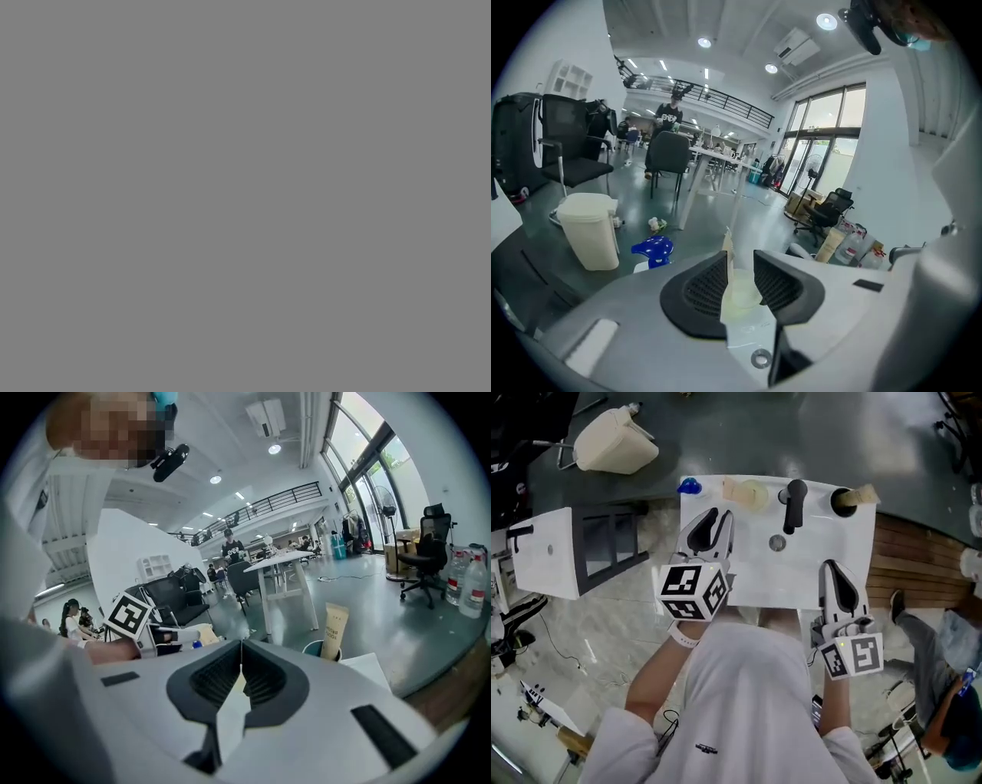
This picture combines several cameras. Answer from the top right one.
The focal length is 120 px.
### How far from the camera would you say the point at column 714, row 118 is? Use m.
Somewhere near 5.12 metres.

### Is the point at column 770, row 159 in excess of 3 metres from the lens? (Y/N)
Y.

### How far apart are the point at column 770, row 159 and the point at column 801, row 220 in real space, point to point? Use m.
About 3.10 metres.

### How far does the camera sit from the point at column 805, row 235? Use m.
1.71 metres.

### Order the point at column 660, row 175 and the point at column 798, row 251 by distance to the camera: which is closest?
The point at column 798, row 251 is closest.

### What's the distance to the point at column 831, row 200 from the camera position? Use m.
Around 1.84 metres.

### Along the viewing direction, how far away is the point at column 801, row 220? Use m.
Its depth is about 2.22 metres.

